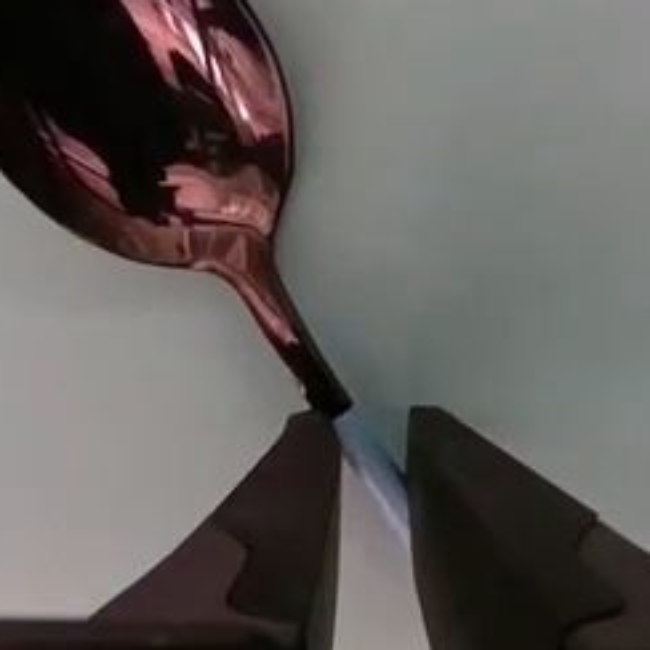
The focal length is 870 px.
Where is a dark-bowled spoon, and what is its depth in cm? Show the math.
Position in the image: (94, 43)
Edges: (99, 244), (278, 65)
Apparent size = √((278 - 99)² + (244 - 65)²) = 253 px
Real size ≈ 3.3 cm
Distance = focal length · real size / apparent size = 870 · 3.3 / 253 = 11.3 cm
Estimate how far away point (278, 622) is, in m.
0.056
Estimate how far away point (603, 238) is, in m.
0.116
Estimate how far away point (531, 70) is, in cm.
11.2
